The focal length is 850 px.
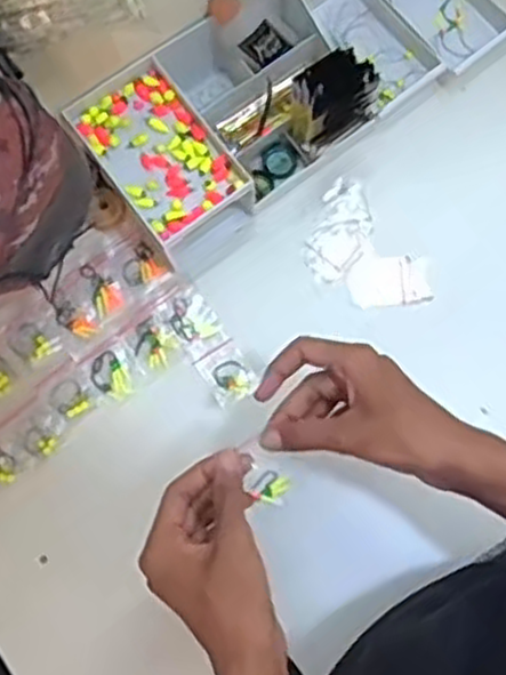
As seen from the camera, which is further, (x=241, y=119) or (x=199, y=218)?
(x=241, y=119)

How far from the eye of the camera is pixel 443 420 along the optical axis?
0.517m

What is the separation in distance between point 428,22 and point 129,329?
16.17 inches

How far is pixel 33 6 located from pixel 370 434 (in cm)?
31.6

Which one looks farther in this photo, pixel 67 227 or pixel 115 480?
pixel 115 480

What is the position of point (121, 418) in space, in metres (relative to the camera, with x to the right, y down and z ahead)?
(-0.109, 0.065, 0.727)

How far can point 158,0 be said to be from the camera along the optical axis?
0.610 metres

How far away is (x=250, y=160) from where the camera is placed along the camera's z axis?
0.765m

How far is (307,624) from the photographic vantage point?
75.8 centimetres

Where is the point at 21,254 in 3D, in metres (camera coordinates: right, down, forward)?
(-0.158, -0.058, 0.584)

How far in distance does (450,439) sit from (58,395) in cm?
35.5

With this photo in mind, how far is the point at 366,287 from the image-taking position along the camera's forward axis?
74.6 cm

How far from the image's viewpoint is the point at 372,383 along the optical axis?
542 mm

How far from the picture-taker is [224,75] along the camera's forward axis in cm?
76.8

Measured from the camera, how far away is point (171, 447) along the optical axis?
2.381 ft

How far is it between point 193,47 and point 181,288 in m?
0.222

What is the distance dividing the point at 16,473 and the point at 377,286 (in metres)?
0.340

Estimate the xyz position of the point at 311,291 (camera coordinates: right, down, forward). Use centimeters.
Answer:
(5.2, -4.2, 74.6)

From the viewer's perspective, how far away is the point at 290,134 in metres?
0.750

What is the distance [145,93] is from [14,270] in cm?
20.1
